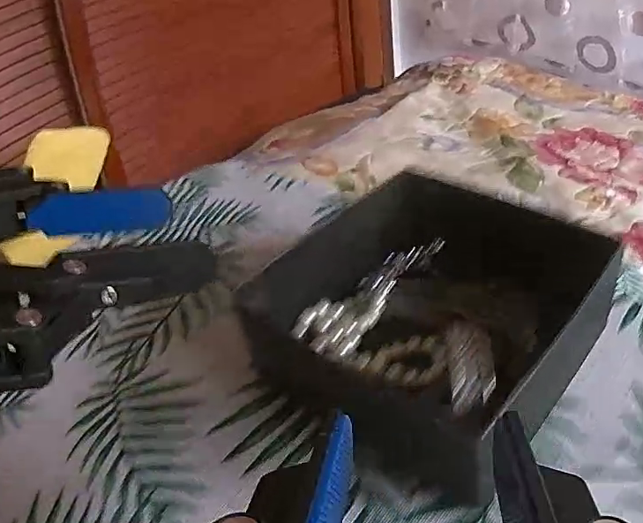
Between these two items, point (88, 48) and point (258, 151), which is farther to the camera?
point (258, 151)

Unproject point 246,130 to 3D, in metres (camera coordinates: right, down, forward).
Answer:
(-0.173, -0.290, 1.184)

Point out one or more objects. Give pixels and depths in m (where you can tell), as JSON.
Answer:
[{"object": "box", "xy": [567, 316]}, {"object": "pearls", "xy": [338, 329], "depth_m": 0.257}]

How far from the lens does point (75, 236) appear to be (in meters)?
0.20

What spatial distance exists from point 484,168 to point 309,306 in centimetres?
78.5

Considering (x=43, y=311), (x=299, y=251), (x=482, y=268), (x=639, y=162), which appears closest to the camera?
(x=43, y=311)

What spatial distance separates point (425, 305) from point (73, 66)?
815 millimetres

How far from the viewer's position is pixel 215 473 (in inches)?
8.85

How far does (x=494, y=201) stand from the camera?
258mm

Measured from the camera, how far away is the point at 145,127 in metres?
0.98

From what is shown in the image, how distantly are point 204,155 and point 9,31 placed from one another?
0.50 meters

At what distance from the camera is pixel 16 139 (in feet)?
2.67

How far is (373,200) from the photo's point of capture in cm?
28.2

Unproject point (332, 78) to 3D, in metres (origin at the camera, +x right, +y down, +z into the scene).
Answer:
(0.015, -0.467, 1.339)

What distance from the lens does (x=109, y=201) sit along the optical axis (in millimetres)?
204

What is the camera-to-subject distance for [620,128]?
3.495ft

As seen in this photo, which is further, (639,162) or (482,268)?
(639,162)

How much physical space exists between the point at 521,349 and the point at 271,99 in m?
1.08
